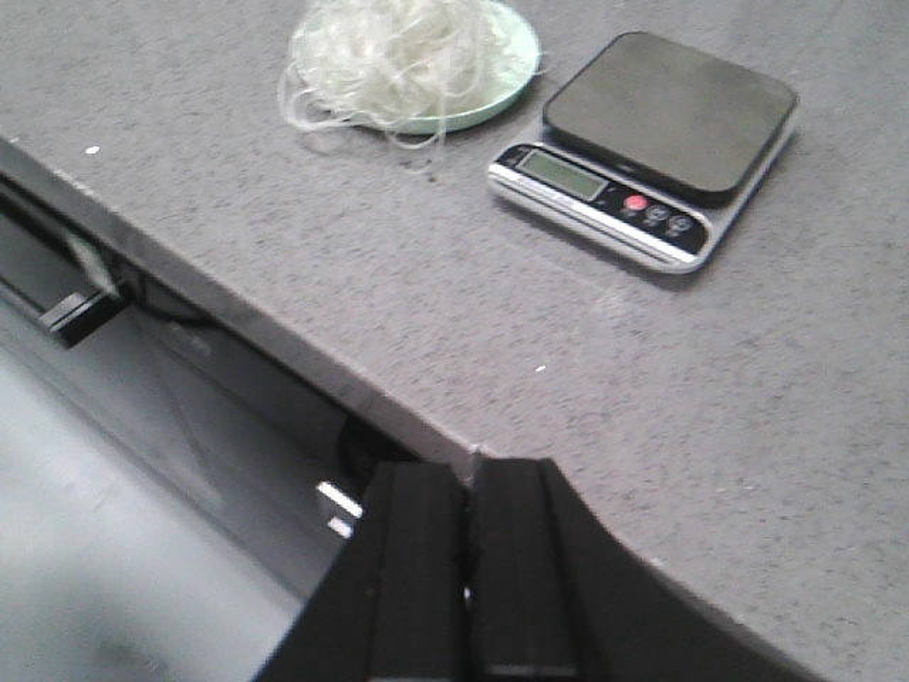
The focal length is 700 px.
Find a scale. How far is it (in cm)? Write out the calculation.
Location: (645, 157)
Edges: (554, 95), (752, 194)
Size in the image = sqrt((752 - 554)**2 + (194 - 95)**2) = 221 px
Real size ~ 14.3 cm
Depth = focal length * real size / size in the image = 700 * 14.3 / 221 = 45.3 cm
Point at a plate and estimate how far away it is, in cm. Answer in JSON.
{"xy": [513, 77], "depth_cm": 51.4}
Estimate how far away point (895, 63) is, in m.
0.584
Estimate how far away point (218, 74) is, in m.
0.538
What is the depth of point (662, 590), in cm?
7.8
